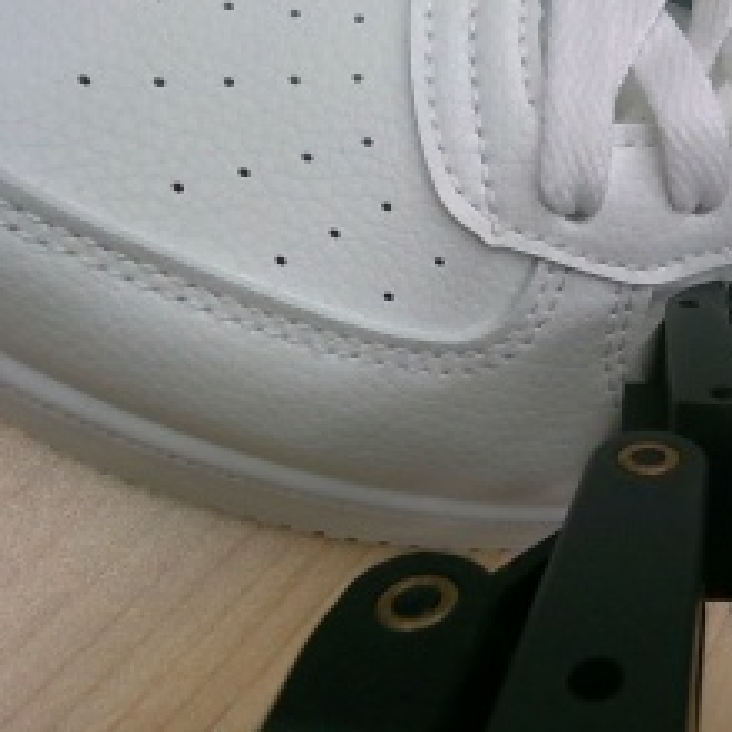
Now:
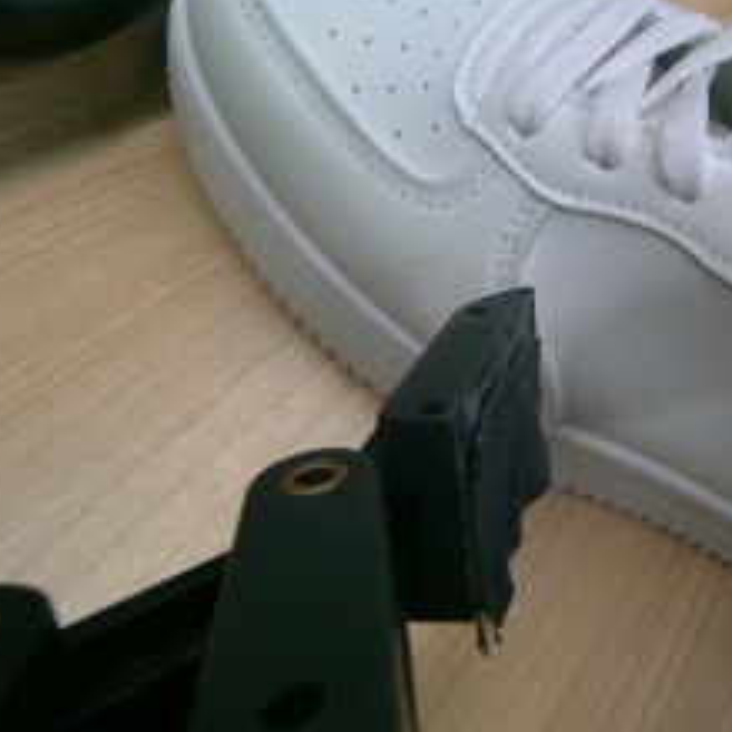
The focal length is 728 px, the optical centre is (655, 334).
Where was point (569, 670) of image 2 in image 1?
hidden
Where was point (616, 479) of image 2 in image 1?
hidden
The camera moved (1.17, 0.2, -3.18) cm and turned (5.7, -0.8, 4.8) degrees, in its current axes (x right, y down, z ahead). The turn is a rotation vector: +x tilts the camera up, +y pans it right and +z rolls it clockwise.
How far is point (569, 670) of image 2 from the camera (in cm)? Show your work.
In image 1: hidden, so can't triangulate
Depth ≈ 16.1 cm
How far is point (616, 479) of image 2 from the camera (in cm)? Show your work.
In image 1: hidden, so can't triangulate
Depth ≈ 16.2 cm
